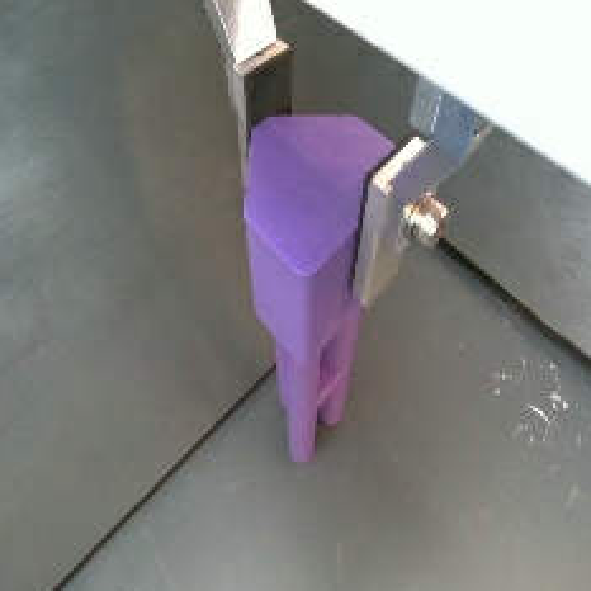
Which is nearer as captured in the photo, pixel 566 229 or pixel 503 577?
pixel 503 577

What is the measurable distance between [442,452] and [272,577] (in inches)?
4.42

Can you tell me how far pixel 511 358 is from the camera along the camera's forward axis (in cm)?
26.4

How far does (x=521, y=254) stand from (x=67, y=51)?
29.0 centimetres

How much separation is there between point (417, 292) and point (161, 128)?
192mm

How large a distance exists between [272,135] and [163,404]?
0.138 metres

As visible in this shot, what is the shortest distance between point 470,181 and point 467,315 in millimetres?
75

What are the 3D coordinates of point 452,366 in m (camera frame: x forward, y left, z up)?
(0.263, -0.104, -0.035)

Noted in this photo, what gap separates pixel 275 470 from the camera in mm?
238

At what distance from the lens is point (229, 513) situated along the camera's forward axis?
22.8 cm

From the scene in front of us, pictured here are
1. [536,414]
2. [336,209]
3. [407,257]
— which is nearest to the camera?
[336,209]

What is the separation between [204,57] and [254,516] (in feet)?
0.669

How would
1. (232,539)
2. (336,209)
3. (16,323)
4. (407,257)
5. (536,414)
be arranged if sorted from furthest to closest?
1. (407,257)
2. (536,414)
3. (232,539)
4. (16,323)
5. (336,209)

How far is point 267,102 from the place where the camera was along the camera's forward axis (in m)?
0.152

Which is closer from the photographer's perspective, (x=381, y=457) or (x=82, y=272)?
(x=82, y=272)

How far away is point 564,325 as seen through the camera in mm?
256

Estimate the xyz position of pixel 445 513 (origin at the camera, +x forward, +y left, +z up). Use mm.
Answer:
(222, -84, -92)

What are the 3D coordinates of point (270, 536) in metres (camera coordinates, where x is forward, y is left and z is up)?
(0.221, 0.014, -0.102)

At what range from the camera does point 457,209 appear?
0.297 m

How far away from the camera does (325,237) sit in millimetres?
142

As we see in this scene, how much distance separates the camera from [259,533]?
0.728ft

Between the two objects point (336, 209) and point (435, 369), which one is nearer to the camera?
point (336, 209)

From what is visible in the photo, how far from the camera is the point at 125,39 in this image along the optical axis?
214mm
